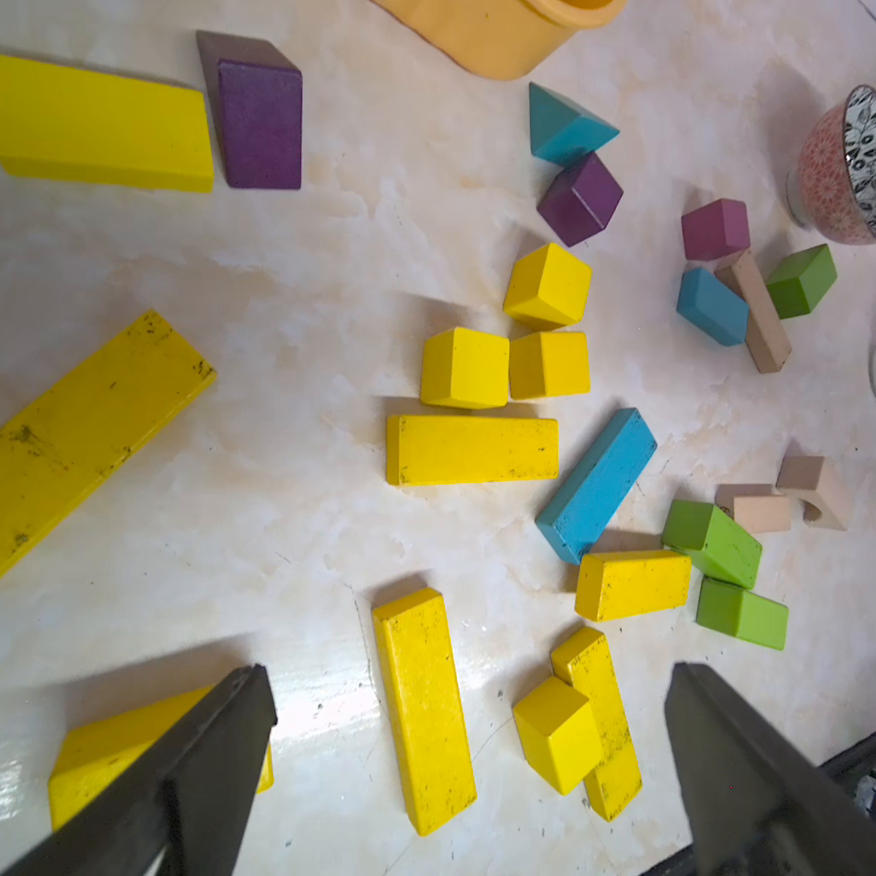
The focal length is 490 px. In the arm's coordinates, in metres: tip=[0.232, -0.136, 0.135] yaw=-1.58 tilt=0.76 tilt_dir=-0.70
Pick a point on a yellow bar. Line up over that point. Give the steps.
Yellow bar: at (409, 622)
Where the gripper would land: (310, 574)
Gap right in the image ≈ 0.038 m
Gap up in the image ≈ -0.020 m
Image right, in the arm's axes = (cos(yaw), sin(yaw)) = (cos(-1.58), sin(-1.58)) = (-0.009, -1.000)
Image up, in the arm's axes = (-sin(yaw), cos(yaw)) = (1.000, -0.009)
Move = gap right × image right + gap up × image up = 0.038 × (-0.009, -1.000) + (-0.020) × (1.000, -0.009) = (-0.020, -0.038) m
Goal = tip + move = (0.232, -0.136) + (-0.020, -0.038) = (0.212, -0.174) m
Length of the move = √((-0.020)² + (-0.038)²) = 0.043 m
Lined up before the move (within 0.02 m)? 0.043 ≥ 0.02, so no
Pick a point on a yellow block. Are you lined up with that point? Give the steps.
Yellow block: at (0, 500)
Where the gripper would land: (310, 574)
Gap right in the image ≈ -0.095 m
Gap up in the image ≈ 0.033 m
Image right, in the arm's axes = (cos(yaw), sin(yaw)) = (cos(-1.58), sin(-1.58)) = (-0.009, -1.000)
Image up, in the arm's axes = (-sin(yaw), cos(yaw)) = (1.000, -0.009)
Move = gap right × image right + gap up × image up = -0.095 × (-0.009, -1.000) + 0.033 × (1.000, -0.009) = (0.034, 0.095) m
Goal = tip + move = (0.232, -0.136) + (0.034, 0.095) = (0.266, -0.041) m
Length of the move = √(0.034² + 0.095²) = 0.101 m
Lined up (within 0.02 m)? 0.101 ≥ 0.02, so no
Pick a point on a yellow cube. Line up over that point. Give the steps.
Yellow cube: at (550, 284)
Where the gripper would land: (310, 574)
Gap right in the image ≈ 0.105 m
Gap up in the image ≈ 0.125 m
Image right, in the arm's axes = (cos(yaw), sin(yaw)) = (cos(-1.58), sin(-1.58)) = (-0.009, -1.000)
Image up, in the arm's axes = (-sin(yaw), cos(yaw)) = (1.000, -0.009)
Move = gap right × image right + gap up × image up = 0.105 × (-0.009, -1.000) + 0.125 × (1.000, -0.009) = (0.124, -0.106) m
Goal = tip + move = (0.232, -0.136) + (0.124, -0.106) = (0.356, -0.242) m
Length of the move = √(0.124² + (-0.106)²) = 0.163 m
Lined up before the move (within 0.02 m)? 0.163 ≥ 0.02, so no
